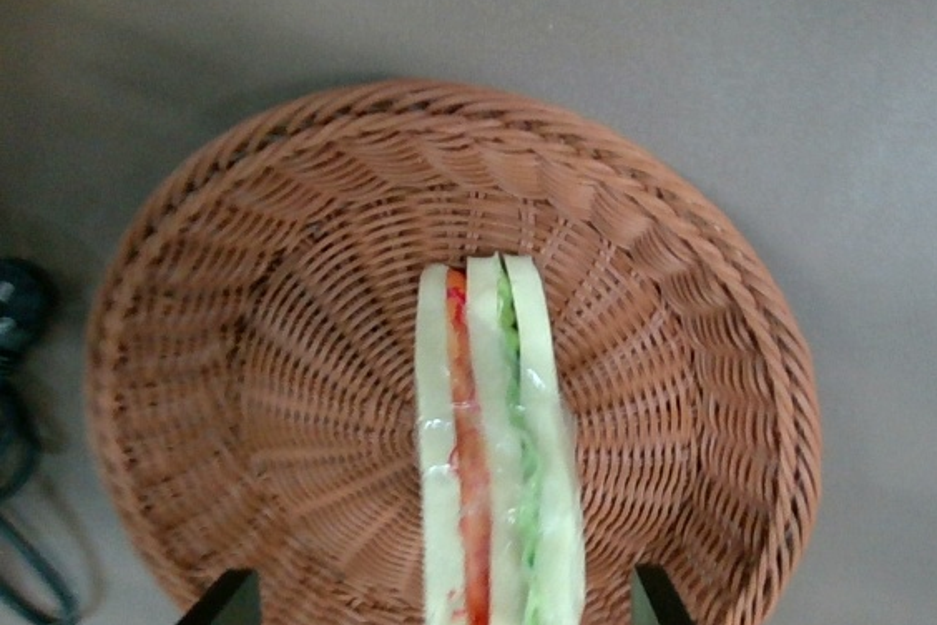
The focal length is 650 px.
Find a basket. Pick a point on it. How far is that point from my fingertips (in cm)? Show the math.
Where the fingertips would meet: pixel (488, 552), depth ≈ 16.3 cm
Basket: pixel (250, 371), depth ≈ 29.5 cm
Ahead = object depth - fingertip depth = 29.5 - 16.3 = 13.2 cm
Right of the fingertips ≈ -11.9 cm
Down from the fingertips ≈ -4.1 cm
Distance = √(ahead² + right² + down²) = √(13.2² + (-11.9)² + (-4.1)²) = 18.2 cm
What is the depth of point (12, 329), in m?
0.291
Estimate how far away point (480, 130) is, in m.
0.210
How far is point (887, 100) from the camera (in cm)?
24.2
